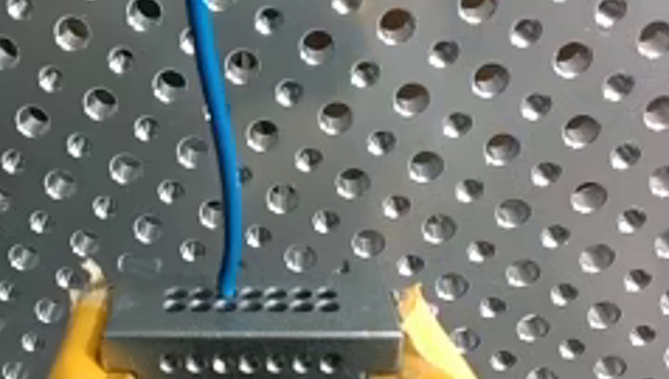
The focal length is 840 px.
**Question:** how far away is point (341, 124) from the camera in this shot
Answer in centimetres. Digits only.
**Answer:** 23.0

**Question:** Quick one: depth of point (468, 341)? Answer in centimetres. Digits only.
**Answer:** 26.5

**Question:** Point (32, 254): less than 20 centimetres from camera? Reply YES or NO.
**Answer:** NO

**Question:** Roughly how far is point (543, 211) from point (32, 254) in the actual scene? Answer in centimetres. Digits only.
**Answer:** 14.8

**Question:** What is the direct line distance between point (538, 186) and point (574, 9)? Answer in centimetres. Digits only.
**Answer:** 4.8

